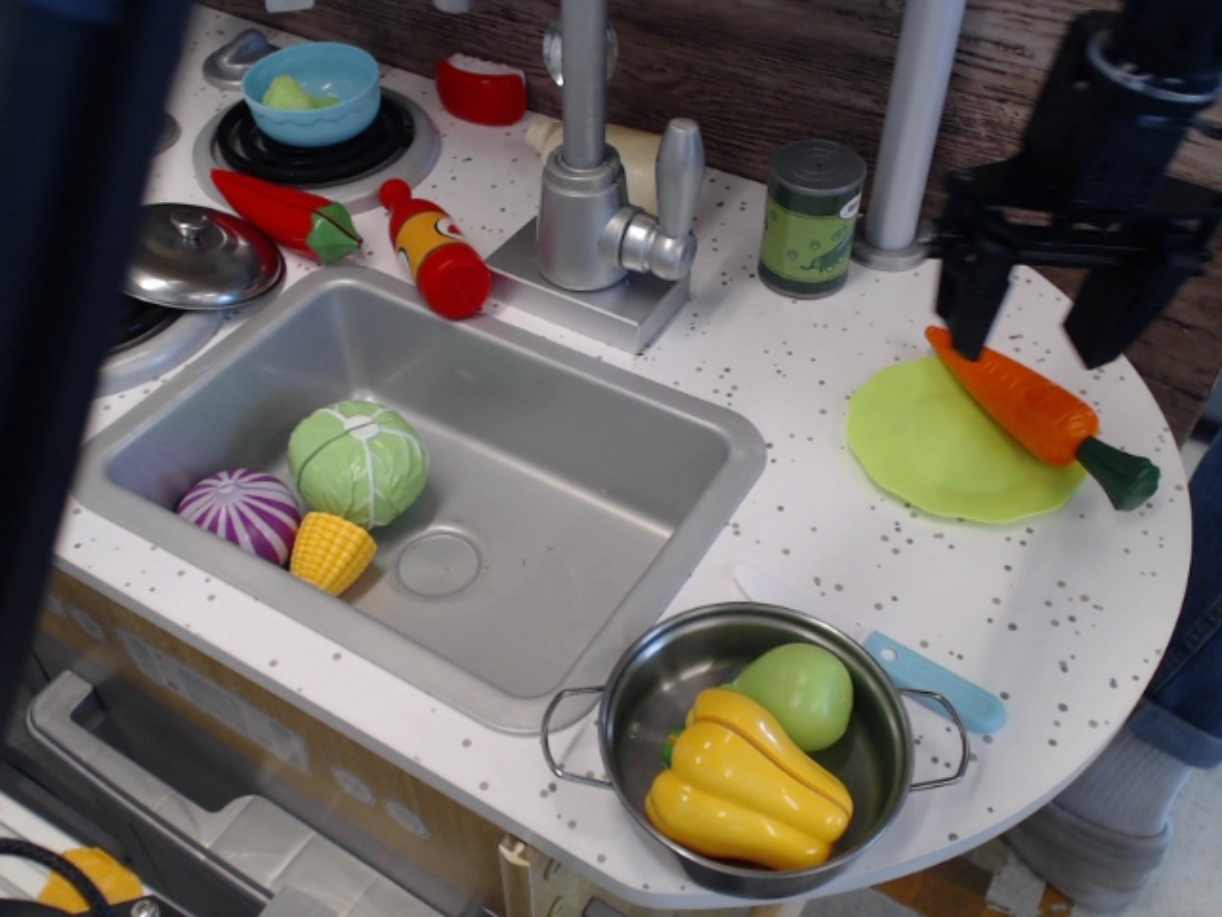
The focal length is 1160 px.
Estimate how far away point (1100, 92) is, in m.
0.35
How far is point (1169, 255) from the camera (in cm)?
38.4
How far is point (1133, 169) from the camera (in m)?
0.36
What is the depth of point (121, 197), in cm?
14.0
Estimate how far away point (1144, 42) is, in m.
0.34
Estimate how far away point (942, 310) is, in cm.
42.0
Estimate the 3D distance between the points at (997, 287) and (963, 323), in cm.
1.7
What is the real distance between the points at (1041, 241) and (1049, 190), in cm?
1.9
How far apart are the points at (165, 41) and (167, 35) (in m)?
0.001
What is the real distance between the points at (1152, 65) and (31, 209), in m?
0.32
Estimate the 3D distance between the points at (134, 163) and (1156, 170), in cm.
32.2
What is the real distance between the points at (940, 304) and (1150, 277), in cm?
6.9
